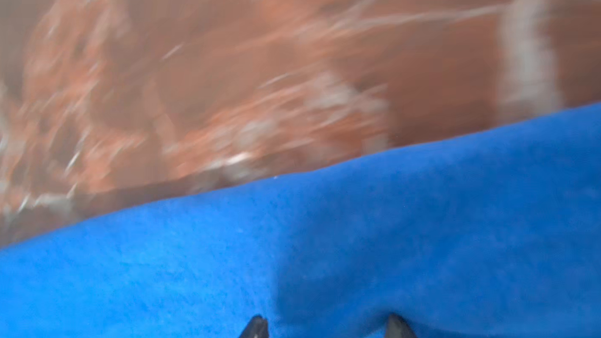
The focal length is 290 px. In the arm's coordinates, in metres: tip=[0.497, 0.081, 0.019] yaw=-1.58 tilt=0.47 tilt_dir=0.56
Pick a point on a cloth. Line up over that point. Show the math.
Cloth: at (58, 328)
Where the gripper would land: (321, 326)
Error right in the picture: about -0.121 m
Error up in the picture: about -0.019 m
Picture right, in the arm's axes = (cos(yaw), sin(yaw)) = (cos(-1.58), sin(-1.58)) = (-0.009, -1.000)
Picture up, in the arm's axes = (-sin(yaw), cos(yaw)) = (1.000, -0.009)
Move = error right * picture right + error up * picture up = -0.121 * (-0.009, -1.000) + (-0.019) * (1.000, -0.009) = (-0.018, 0.121) m
New position = tip + move = (0.497, 0.081) + (-0.018, 0.121) = (0.479, 0.202) m
Length of the move = sqrt((-0.018)^2 + 0.121^2) = 0.122 m
Lined up already (within 0.02 m)? 0.122 >= 0.02, so no
